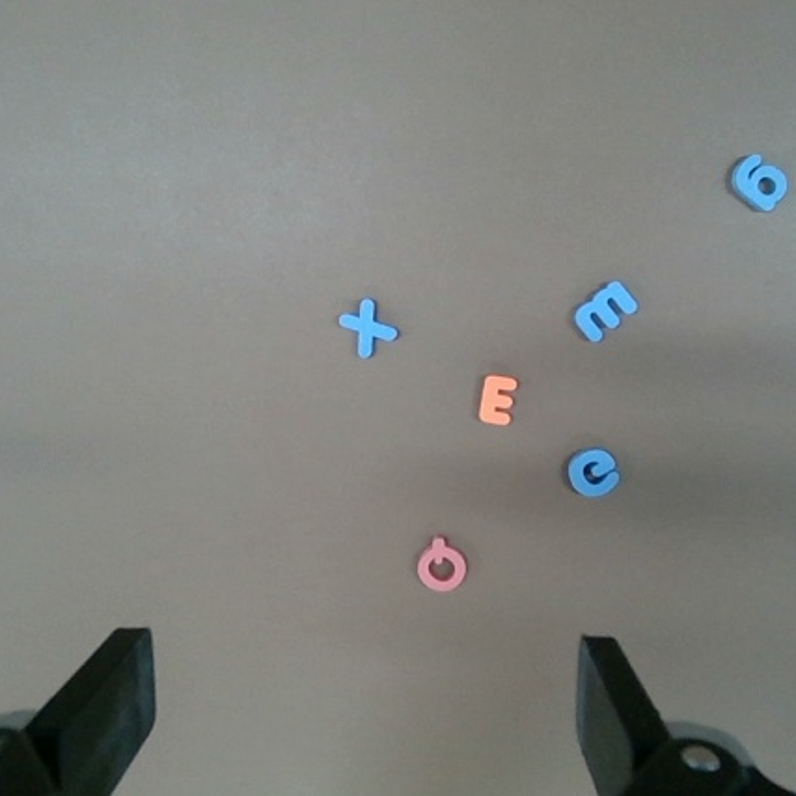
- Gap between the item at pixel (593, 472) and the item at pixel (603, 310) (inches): 2.8 inches
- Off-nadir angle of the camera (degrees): 11°
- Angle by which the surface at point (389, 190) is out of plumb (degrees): 90°
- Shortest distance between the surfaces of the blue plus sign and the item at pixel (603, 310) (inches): 4.5 inches
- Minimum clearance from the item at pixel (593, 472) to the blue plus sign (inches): 5.6 inches
